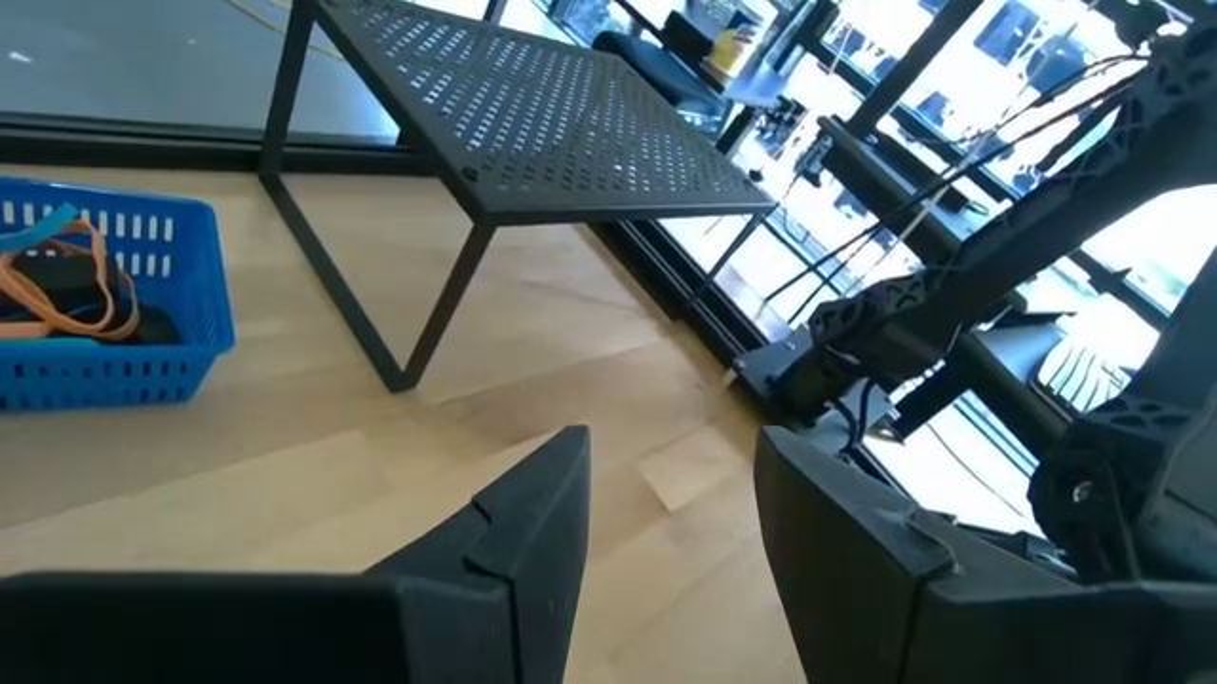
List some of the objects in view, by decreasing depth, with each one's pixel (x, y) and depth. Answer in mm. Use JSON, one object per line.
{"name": "black office chair", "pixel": [670, 73], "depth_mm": 2237}
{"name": "blue plastic basket", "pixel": [170, 247], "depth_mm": 350}
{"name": "teal strap", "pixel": [29, 238], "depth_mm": 279}
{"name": "orange strap", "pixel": [14, 284], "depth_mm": 262}

